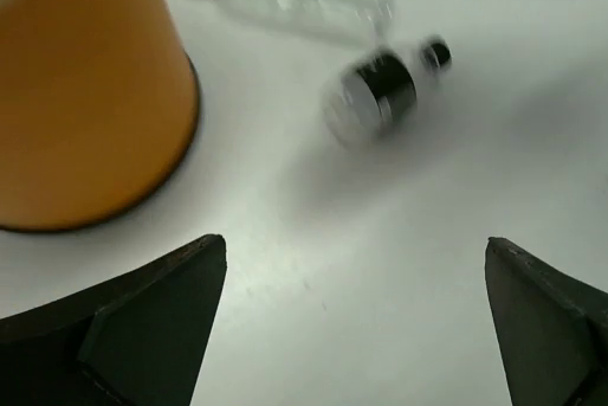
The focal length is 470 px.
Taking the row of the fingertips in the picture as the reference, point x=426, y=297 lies below it.
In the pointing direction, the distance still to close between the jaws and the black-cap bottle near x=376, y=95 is 250 millimeters.
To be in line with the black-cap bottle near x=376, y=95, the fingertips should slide 10 millimeters to the right.
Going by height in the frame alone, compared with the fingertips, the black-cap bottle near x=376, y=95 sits higher.
